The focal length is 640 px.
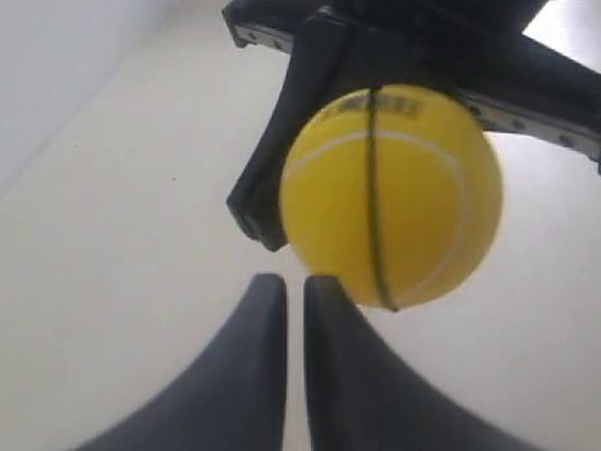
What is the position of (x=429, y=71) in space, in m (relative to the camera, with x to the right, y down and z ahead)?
(0.039, -0.047, 0.192)

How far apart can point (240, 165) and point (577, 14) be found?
36.3 cm

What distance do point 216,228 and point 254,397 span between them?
401 millimetres

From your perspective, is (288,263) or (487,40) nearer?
(487,40)

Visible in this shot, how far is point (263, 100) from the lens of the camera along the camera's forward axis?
61.5 centimetres

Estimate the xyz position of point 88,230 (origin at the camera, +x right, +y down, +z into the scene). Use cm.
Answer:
(-16.7, 0.3, 50.5)

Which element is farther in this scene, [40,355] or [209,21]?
[209,21]

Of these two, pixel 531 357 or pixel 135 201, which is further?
pixel 135 201

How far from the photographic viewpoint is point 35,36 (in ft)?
2.001

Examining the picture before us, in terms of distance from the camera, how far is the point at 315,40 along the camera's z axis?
198 mm

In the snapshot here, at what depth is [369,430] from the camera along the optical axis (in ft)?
0.219

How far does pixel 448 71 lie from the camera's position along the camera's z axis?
19.2cm

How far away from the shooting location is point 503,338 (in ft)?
1.134

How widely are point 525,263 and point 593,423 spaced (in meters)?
0.105

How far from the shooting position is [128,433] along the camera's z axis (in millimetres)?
68

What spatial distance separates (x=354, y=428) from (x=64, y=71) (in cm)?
66.3

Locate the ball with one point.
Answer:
(391, 196)

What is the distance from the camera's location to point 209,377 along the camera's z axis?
81 mm
